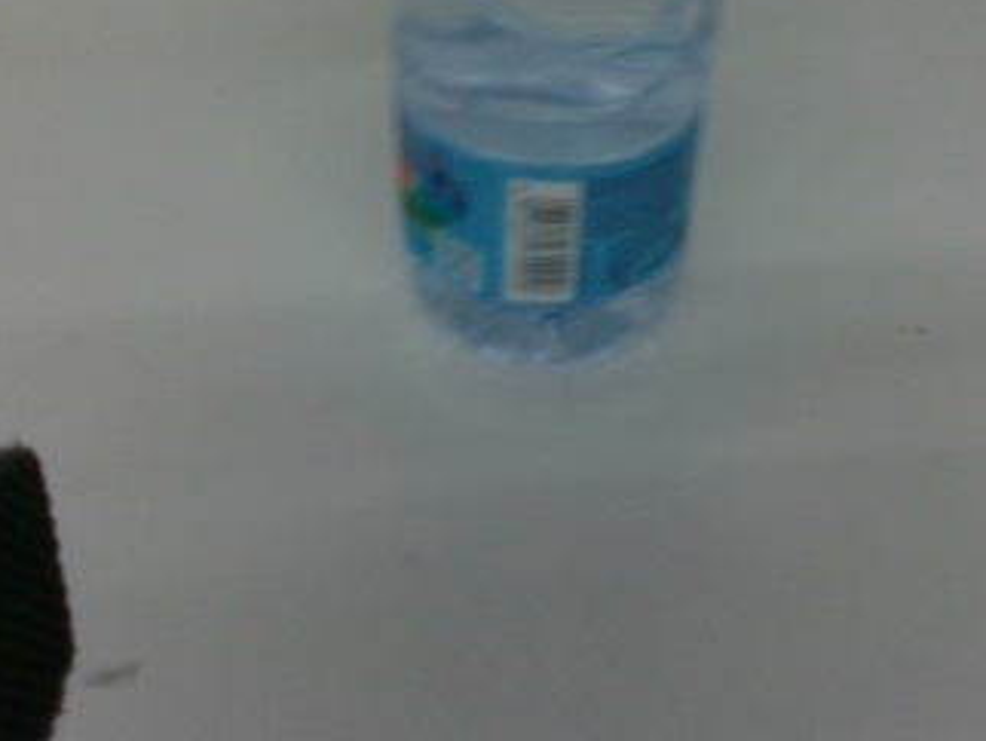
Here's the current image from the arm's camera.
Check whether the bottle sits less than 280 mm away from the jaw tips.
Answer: yes
